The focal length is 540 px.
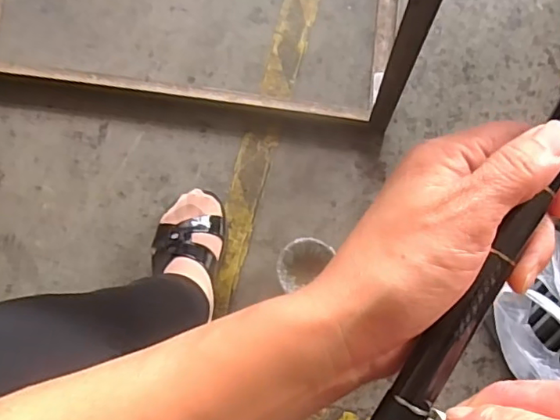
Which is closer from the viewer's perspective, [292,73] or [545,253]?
[545,253]

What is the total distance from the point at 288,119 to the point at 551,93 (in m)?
0.38

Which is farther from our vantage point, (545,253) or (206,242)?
(206,242)

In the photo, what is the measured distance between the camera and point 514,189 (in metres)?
0.18

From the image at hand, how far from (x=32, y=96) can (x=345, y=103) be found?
15.98 inches

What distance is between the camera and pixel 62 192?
0.77 m

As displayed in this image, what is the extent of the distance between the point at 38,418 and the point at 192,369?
5.3cm

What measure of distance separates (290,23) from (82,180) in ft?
1.16

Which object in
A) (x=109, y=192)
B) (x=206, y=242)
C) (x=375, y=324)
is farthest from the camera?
(x=109, y=192)

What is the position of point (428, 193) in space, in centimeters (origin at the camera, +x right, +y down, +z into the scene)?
(5.4, -0.6, 19.0)

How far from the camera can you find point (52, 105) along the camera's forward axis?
792 mm

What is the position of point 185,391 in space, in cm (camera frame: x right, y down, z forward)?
(-3.2, 6.5, 19.3)

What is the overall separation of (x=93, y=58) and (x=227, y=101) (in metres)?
0.18

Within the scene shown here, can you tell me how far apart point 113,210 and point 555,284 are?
570 millimetres

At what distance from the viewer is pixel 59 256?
74.6 cm

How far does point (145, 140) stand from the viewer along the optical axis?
2.548ft

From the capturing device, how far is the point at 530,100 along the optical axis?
74.5 cm

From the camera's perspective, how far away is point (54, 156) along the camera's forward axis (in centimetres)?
77.7

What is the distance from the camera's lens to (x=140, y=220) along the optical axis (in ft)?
2.48

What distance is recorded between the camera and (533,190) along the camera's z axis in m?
0.18

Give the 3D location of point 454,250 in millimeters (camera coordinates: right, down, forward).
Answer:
(60, 14, 177)

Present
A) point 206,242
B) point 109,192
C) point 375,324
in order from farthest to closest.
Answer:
point 109,192, point 206,242, point 375,324
